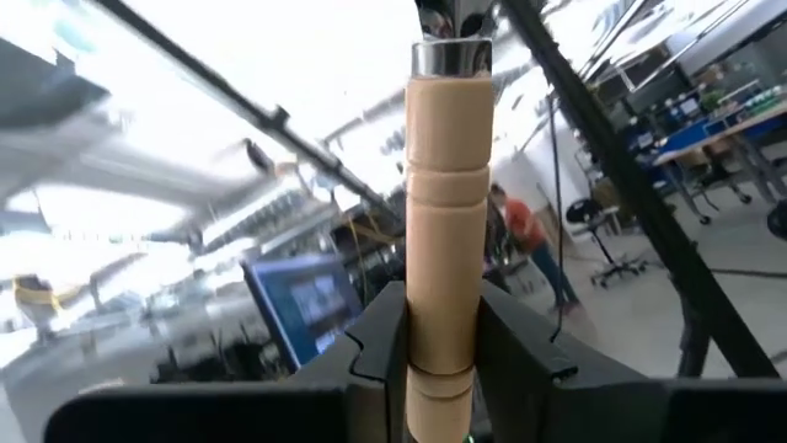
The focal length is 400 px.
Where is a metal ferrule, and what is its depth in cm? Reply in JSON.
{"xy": [451, 57], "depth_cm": 6.8}
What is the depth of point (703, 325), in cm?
54.2
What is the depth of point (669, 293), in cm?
341.5
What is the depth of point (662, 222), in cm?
55.6
